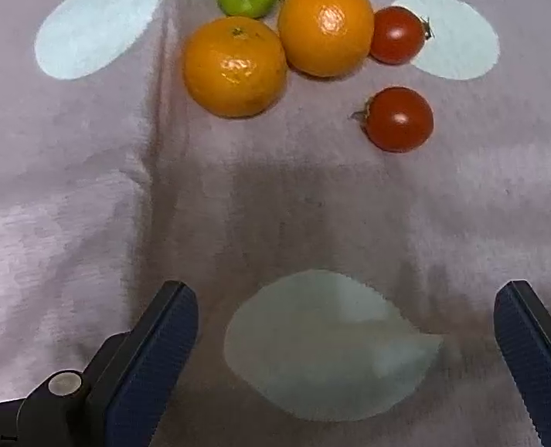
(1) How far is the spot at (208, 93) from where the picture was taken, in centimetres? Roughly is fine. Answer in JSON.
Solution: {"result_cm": 18}
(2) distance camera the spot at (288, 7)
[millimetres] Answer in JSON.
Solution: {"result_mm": 190}
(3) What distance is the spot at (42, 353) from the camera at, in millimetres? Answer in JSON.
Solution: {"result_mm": 130}
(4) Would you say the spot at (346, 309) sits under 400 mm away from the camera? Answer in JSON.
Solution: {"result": true}
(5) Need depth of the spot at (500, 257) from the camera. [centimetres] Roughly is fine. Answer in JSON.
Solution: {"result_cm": 18}
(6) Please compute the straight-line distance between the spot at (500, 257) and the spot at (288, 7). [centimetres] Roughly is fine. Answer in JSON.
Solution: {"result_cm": 14}
